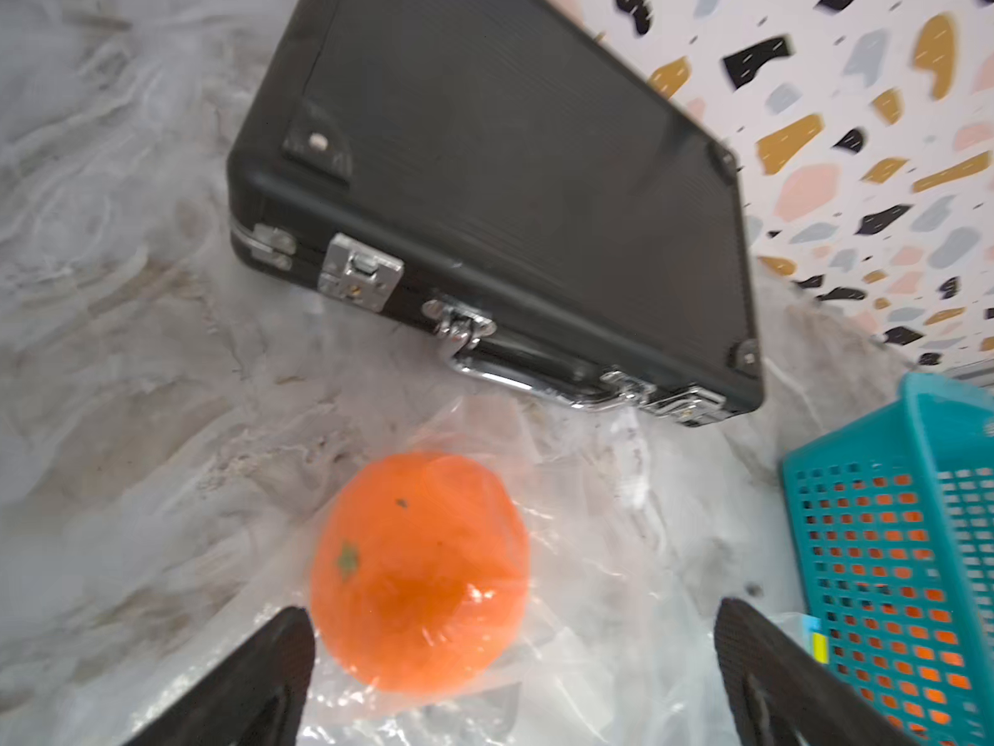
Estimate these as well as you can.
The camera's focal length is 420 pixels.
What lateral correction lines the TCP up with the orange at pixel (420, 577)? left: 2.9 cm
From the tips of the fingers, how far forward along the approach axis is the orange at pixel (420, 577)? 2.7 cm
